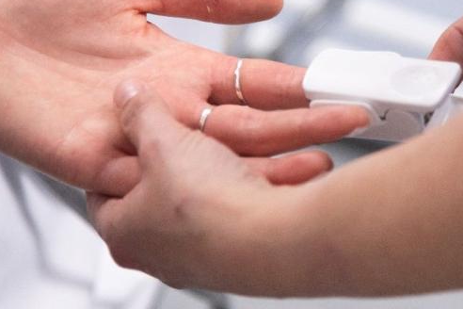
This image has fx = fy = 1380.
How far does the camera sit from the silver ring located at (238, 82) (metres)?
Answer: About 0.56 m.
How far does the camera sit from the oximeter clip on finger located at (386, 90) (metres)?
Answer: About 0.51 m.
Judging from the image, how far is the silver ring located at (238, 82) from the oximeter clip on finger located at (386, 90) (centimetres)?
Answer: About 8 cm.
